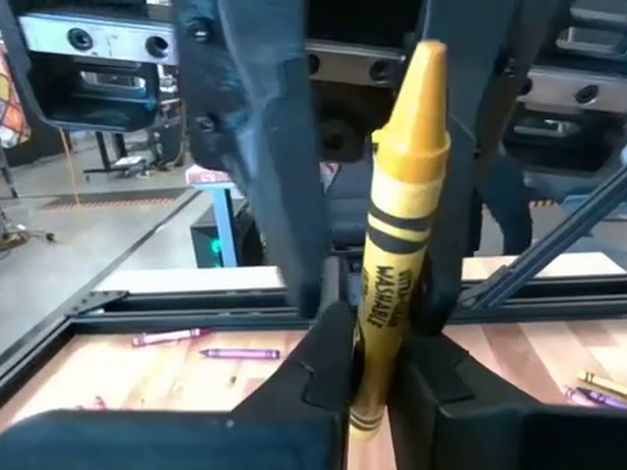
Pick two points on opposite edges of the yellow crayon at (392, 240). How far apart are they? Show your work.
True size ≈ 1.0 cm
Edges: (365, 238), (427, 243)
Apparent size = sqrt((427 - 365)^2 + (243 - 238)^2) = 62 px
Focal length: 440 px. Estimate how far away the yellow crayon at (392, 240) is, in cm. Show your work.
Distance from the camera = focal length * true size / apparent size = 440 * 1.0 / 62 = 7.1 cm
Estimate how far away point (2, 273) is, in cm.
312.6
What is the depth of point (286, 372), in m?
0.069
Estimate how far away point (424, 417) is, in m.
0.064
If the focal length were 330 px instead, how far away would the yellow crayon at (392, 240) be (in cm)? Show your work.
Distance from the camera = focal length * true size / apparent size = 330 * 1.0 / 62 = 5.3 cm
